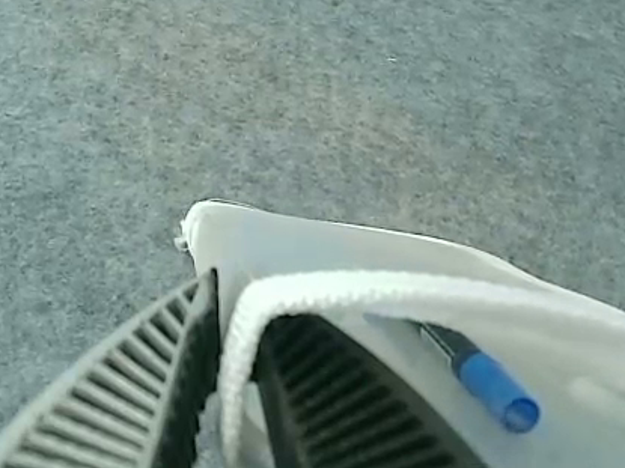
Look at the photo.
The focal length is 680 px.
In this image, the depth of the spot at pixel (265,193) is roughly 12.1 in.
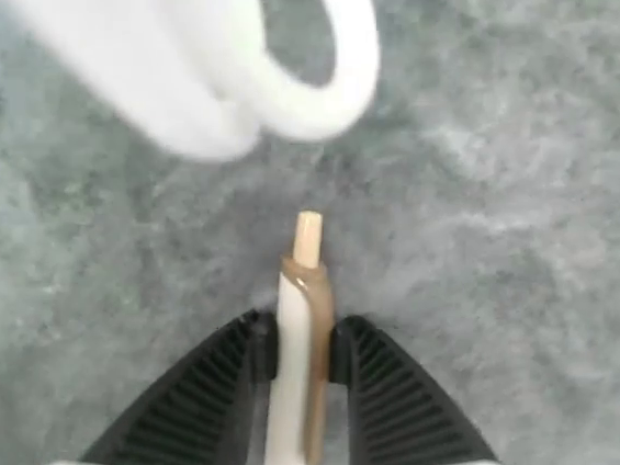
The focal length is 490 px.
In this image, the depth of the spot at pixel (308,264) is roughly 5.0 in.
